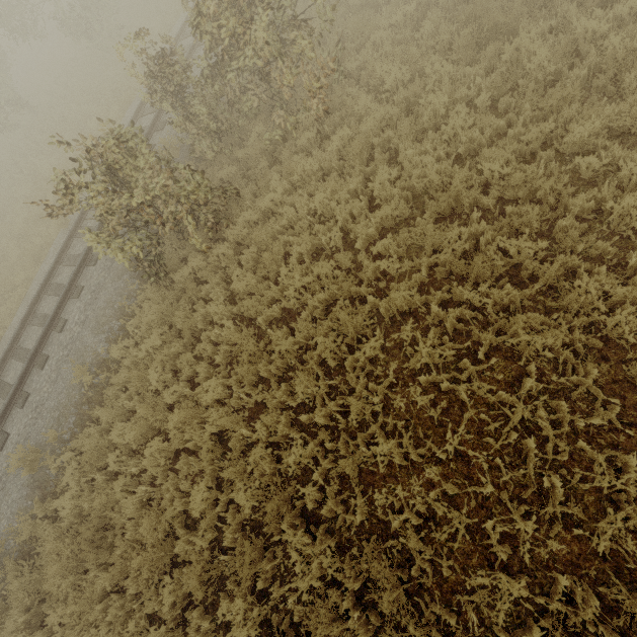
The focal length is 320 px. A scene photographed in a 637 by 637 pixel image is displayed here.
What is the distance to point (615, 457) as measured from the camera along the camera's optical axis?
3.88 meters

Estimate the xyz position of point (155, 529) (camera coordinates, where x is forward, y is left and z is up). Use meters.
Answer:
(6.23, 3.13, -4.05)

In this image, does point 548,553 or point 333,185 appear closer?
point 548,553

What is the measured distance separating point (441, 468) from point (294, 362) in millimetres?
3003

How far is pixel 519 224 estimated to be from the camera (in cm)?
504

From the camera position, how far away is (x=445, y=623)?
398cm

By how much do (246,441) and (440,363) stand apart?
3768mm

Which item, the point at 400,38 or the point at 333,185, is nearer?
the point at 333,185

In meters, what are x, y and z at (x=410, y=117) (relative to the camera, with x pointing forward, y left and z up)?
(6.64, -1.89, 4.10)

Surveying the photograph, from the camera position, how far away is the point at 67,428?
7841mm

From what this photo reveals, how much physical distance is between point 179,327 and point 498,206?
6982mm

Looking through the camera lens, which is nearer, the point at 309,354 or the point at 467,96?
the point at 309,354

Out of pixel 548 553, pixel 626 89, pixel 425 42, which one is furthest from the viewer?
pixel 425 42

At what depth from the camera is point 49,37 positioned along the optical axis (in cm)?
2789

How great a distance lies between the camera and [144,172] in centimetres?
678

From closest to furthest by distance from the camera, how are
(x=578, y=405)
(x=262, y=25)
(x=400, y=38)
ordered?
1. (x=578, y=405)
2. (x=262, y=25)
3. (x=400, y=38)

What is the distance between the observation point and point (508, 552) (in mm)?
3786

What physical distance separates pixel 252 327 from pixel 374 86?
667 cm

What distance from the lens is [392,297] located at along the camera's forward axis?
5.44 meters

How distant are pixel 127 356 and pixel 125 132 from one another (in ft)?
16.5

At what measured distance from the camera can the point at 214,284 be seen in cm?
774

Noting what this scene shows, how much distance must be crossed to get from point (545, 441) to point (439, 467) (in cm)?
141
